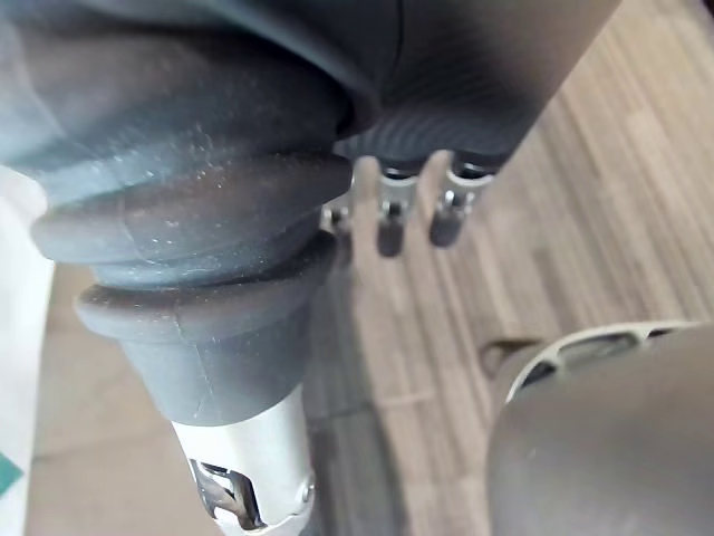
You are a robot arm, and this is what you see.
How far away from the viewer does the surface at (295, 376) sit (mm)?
75
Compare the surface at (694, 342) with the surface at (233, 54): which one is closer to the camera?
surface at (233, 54)
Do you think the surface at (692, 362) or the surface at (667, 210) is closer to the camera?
surface at (692, 362)
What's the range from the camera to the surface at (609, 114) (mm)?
506
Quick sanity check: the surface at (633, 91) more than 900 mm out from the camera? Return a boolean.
False
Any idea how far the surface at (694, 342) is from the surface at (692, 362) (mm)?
9
